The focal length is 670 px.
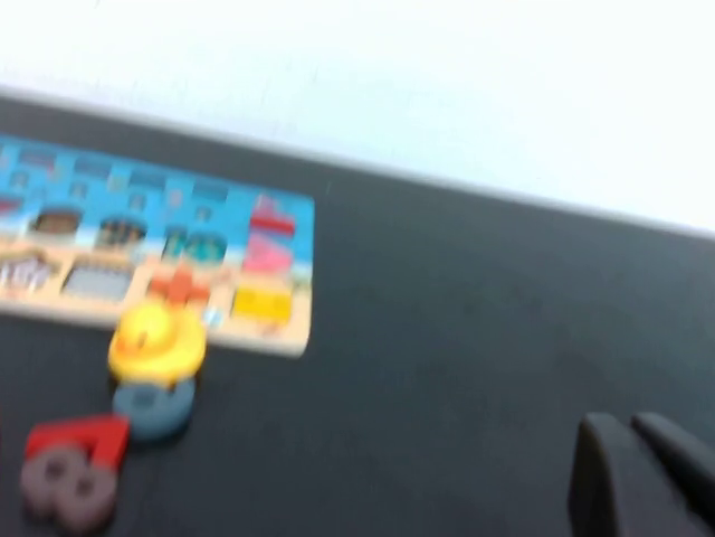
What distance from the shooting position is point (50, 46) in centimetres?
55.7

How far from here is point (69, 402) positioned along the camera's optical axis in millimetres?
323

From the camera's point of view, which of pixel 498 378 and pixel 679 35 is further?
pixel 679 35

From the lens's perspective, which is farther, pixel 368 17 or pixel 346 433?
pixel 368 17

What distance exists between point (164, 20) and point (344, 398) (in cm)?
35.9

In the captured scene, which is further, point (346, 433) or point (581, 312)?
point (581, 312)

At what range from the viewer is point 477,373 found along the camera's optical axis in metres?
0.410

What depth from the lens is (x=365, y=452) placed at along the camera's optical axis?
33.9 cm

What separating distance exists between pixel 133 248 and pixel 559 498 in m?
0.287

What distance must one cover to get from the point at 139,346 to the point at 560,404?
0.799ft

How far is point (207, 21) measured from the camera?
550 millimetres

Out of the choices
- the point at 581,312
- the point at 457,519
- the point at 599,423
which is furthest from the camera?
the point at 581,312

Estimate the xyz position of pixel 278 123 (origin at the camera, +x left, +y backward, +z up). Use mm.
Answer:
(62, -599, 135)

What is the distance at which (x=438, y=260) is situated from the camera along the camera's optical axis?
0.508 metres

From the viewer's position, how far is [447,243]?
533mm

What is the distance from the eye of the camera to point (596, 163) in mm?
632

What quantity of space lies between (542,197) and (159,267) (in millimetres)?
389

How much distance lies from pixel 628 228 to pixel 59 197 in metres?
0.485

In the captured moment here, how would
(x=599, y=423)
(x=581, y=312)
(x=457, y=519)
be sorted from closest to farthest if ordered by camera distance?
1. (x=599, y=423)
2. (x=457, y=519)
3. (x=581, y=312)

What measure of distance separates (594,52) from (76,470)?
511 millimetres

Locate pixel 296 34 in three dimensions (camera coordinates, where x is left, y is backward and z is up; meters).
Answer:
(0.043, -0.557, 0.198)

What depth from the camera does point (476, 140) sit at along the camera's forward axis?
614mm

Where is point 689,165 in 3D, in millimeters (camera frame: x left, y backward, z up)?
(-319, -637, 104)
